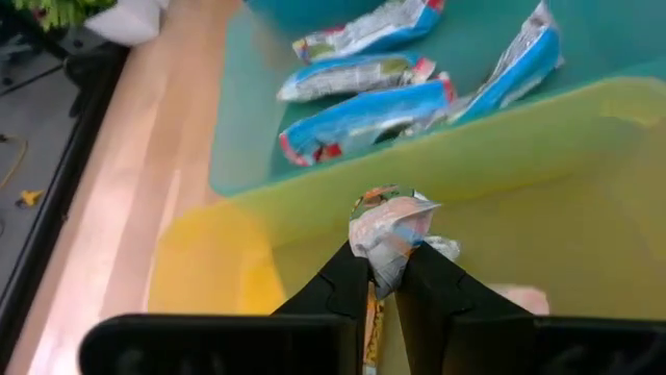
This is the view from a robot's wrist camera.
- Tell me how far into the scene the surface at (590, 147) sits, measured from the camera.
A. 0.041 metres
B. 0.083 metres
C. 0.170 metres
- C
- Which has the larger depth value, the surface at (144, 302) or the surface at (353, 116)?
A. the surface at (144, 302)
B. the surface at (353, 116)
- A
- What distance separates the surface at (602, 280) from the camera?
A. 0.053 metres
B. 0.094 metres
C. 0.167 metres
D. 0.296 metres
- C
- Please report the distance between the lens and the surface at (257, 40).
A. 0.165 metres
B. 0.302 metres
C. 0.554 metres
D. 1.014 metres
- B
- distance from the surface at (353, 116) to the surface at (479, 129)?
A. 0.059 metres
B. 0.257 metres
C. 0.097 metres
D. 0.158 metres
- C
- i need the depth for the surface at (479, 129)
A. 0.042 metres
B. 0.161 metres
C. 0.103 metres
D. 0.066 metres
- B
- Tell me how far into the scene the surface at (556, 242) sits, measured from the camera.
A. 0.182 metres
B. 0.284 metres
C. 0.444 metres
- A
